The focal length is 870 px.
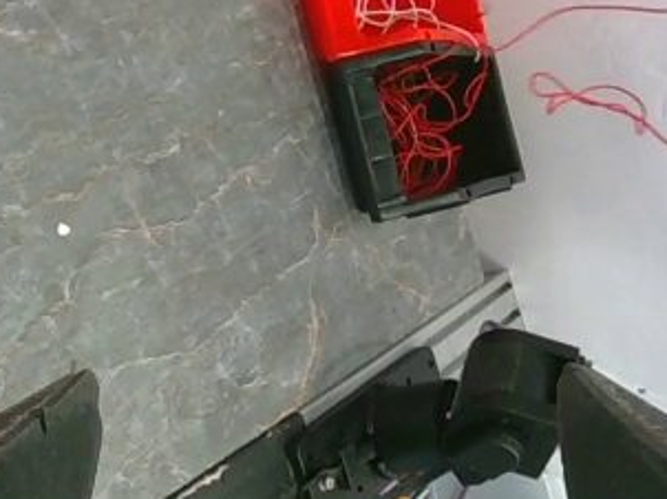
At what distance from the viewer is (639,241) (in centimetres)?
80.0

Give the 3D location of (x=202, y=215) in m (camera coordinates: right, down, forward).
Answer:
(-0.079, -0.020, 0.521)

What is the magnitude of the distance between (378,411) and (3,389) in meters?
0.270

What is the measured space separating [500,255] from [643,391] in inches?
7.56

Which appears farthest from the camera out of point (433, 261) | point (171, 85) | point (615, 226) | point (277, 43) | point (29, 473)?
point (615, 226)

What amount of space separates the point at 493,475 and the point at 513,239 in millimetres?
375

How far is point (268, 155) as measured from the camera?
1.931 ft

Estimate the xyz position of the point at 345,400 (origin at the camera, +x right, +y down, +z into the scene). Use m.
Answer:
(0.008, 0.104, 0.592)

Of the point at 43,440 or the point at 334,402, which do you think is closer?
the point at 43,440

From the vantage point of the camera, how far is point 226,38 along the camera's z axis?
22.67 inches

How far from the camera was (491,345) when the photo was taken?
1.811 feet

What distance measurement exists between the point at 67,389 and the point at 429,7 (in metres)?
0.628

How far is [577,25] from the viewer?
30.90 inches

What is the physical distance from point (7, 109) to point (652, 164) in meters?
0.569

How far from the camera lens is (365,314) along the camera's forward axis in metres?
0.646

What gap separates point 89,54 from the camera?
0.474 metres

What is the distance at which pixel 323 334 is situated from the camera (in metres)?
0.598

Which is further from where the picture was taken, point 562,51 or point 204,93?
point 562,51

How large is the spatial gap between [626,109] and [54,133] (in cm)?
53.0

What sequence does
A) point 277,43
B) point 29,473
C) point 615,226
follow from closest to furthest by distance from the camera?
point 29,473, point 277,43, point 615,226

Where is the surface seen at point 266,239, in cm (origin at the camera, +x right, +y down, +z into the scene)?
(-4.4, -0.6, 56.8)

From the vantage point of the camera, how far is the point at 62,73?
456 millimetres

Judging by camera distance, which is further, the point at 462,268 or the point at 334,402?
the point at 462,268
